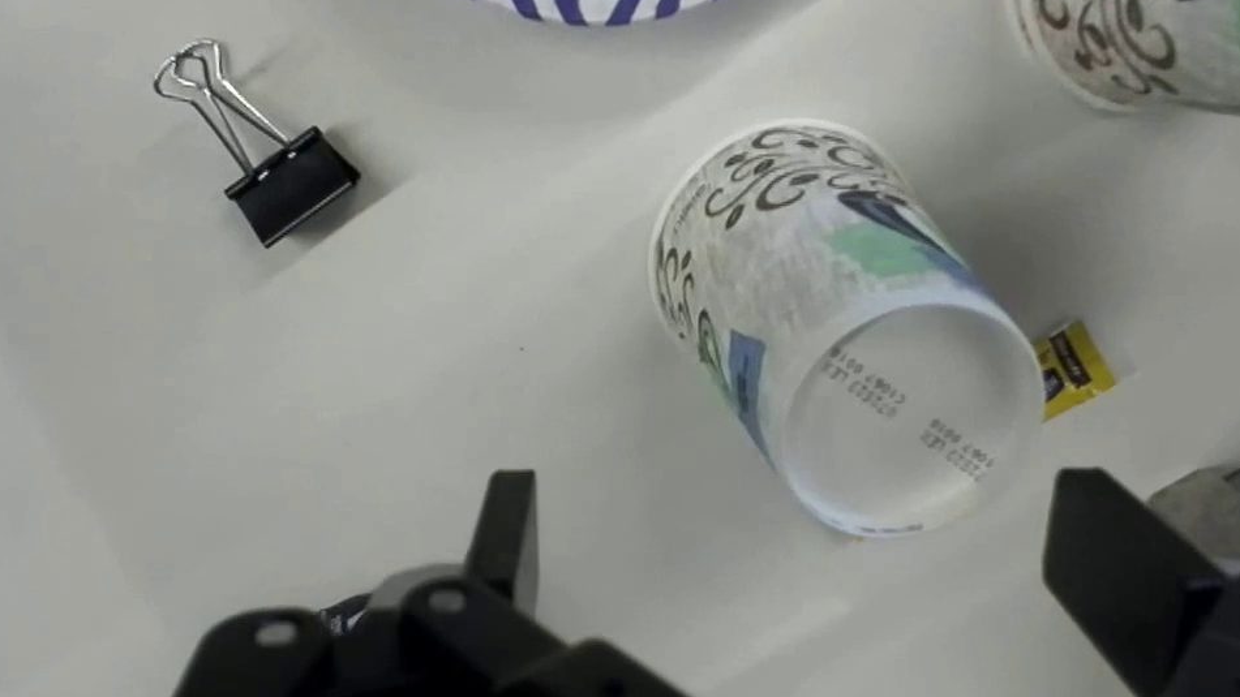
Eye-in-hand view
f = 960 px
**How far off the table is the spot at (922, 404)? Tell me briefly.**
It's 10.5 cm up.

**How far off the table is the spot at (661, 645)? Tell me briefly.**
Its height is 0.0 cm.

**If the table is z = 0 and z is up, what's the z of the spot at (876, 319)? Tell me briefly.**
Its height is 10.5 cm.

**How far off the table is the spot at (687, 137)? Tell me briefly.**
It's 0.0 cm up.

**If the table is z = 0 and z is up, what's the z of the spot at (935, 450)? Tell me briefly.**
It's 10.6 cm up.

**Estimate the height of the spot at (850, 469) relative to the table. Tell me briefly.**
Its height is 10.8 cm.

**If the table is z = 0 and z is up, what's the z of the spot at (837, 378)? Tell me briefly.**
Its height is 10.5 cm.

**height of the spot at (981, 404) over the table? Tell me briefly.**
It's 10.7 cm up.

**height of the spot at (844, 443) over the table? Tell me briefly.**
It's 10.7 cm up.

